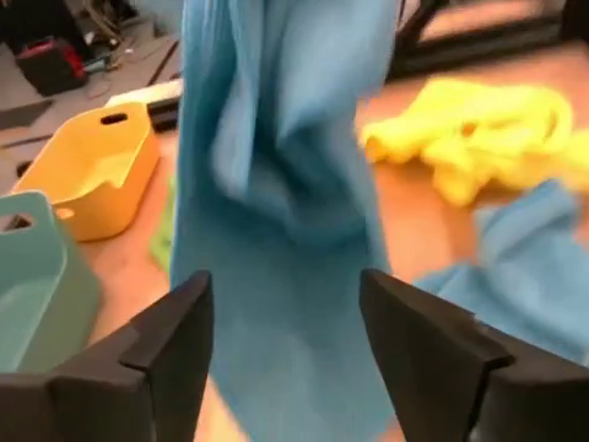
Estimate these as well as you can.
Pushing the blue towel @ <540, 290> to the yellow towel @ <486, 133> moves it, in depth from the camera, farther
The vertical direction in the image that takes the gripper away from the yellow towel @ <486, 133> is down.
To line the blue towel @ <540, 290> up with the gripper, the robot's other arm would have to move it in this image to the left.
To come in line with the gripper, the yellow towel @ <486, 133> has to travel across the image to the left.
Toward the blue towel @ <540, 290>, the yellow towel @ <486, 133> must move in the image in this vertical direction: down.
